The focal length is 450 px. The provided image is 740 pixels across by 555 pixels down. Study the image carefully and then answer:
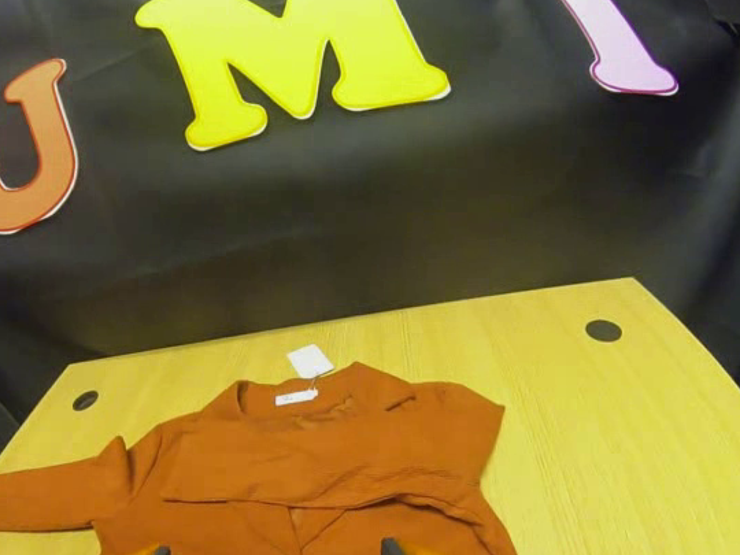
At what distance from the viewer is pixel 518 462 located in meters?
0.406

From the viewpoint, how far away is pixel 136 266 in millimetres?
644

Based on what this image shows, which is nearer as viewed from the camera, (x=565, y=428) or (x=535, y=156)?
(x=565, y=428)

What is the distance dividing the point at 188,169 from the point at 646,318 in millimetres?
739

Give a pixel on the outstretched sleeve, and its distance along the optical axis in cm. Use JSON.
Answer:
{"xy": [30, 498], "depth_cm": 39.8}

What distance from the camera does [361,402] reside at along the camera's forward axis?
20.28 inches

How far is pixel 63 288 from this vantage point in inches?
25.22

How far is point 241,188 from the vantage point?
605mm

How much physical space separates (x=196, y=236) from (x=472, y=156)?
426 mm

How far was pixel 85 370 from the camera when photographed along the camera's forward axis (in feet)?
2.391

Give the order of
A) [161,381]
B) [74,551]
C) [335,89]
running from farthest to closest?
[161,381] > [335,89] > [74,551]

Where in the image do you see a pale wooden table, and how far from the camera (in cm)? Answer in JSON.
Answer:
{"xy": [626, 465], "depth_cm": 36.7}

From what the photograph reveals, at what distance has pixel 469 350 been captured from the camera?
0.610 m

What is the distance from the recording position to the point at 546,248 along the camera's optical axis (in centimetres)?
67.8

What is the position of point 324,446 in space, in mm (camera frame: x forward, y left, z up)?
(449, 46, -208)

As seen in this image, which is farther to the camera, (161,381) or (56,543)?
(161,381)

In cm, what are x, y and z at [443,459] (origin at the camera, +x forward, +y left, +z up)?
(41.1, -8.2, -20.4)

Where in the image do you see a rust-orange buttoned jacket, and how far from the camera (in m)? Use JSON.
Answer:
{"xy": [304, 547], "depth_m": 0.323}

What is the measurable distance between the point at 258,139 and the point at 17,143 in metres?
0.407

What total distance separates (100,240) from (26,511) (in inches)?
19.34
